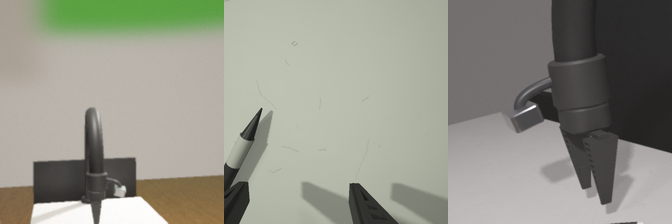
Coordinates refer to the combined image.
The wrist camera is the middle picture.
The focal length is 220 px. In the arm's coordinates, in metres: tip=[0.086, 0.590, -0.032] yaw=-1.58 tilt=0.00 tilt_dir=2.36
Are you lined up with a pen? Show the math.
Pen: at (235, 158)
Where the gripper would land: (302, 166)
Gap right in the picture ~ -0.043 m
Gap up in the picture ~ 0.011 m
Picture right, in the arm's axes = (cos(yaw), sin(yaw)) = (cos(-1.58), sin(-1.58)) = (-0.009, -1.000)
Picture up, in the arm's axes = (-sin(yaw), cos(yaw)) = (1.000, -0.009)
Move = gap right * picture right + gap up * picture up = -0.043 * (-0.009, -1.000) + 0.011 * (1.000, -0.009) = (0.011, 0.043) m
Goal = tip + move = (0.086, 0.590) + (0.011, 0.043) = (0.097, 0.633) m
Distance to move = sqrt(0.011**2 + 0.043**2) = 0.044 m
Lined up (within 0.02 m)? 0.044 >= 0.02, so no
